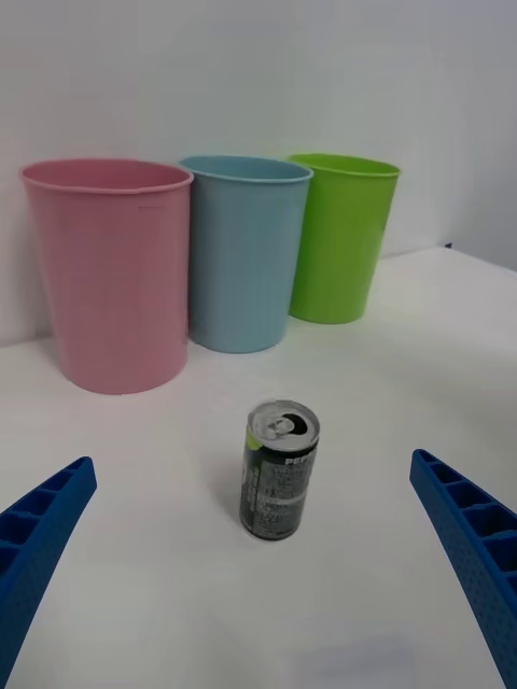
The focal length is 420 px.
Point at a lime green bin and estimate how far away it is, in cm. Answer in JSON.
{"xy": [347, 211], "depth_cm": 56.0}
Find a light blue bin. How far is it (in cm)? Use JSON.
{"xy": [245, 230], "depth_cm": 47.2}
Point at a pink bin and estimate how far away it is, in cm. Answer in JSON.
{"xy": [113, 259], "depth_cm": 39.1}
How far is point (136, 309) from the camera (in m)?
0.426
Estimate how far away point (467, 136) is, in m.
0.878
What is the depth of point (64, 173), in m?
0.456
